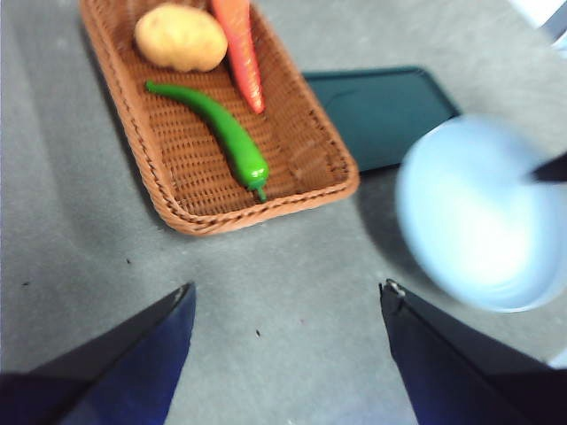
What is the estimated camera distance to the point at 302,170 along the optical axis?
1.382 feet

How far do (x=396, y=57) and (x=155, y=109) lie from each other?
0.403m

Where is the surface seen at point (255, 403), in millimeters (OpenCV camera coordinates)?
(-27, 148, 314)

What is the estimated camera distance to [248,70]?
43.7cm

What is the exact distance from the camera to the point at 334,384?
0.342 metres

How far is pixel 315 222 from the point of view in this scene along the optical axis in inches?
16.51

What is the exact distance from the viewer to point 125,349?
8.7 centimetres

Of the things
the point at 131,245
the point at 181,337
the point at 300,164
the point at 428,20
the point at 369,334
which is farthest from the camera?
the point at 428,20

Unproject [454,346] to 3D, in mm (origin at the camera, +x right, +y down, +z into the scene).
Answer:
(35, 29, 87)

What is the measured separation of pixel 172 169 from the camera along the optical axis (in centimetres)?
37.9

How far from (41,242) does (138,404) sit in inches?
10.98

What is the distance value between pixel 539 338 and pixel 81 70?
56.6 cm

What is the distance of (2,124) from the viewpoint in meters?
0.355

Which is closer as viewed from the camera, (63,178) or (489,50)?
(63,178)

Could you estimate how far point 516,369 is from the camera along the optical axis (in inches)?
2.98

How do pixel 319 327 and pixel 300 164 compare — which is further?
pixel 300 164

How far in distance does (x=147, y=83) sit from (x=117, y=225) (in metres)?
0.155

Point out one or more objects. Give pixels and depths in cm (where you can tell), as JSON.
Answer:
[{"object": "potato", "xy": [182, 37], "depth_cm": 40.0}, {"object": "carrot", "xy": [241, 53], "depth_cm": 43.6}, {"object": "basket", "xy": [312, 189]}, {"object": "pepper", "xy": [217, 124], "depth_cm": 39.4}, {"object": "dark tray", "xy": [376, 110], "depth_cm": 54.2}]
